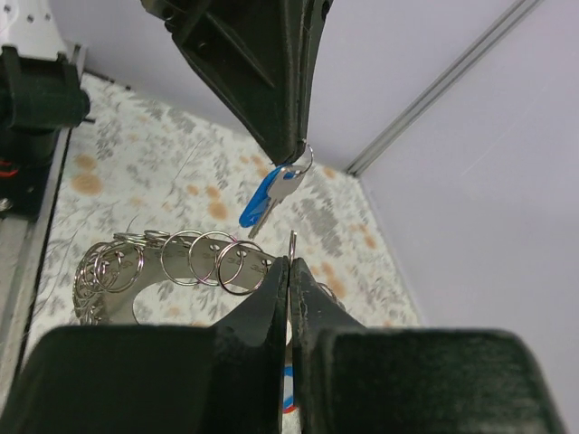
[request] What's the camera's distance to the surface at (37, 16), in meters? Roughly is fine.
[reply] 0.35 meters.
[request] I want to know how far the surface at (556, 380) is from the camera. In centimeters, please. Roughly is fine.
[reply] Approximately 59 centimeters.
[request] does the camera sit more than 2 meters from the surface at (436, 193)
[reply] no
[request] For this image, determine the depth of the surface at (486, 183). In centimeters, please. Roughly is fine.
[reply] Estimated at 75 centimeters.
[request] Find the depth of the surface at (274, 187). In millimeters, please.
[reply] It's 181 millimeters away.
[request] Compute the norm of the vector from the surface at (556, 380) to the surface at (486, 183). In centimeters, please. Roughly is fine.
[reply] Around 39 centimeters.
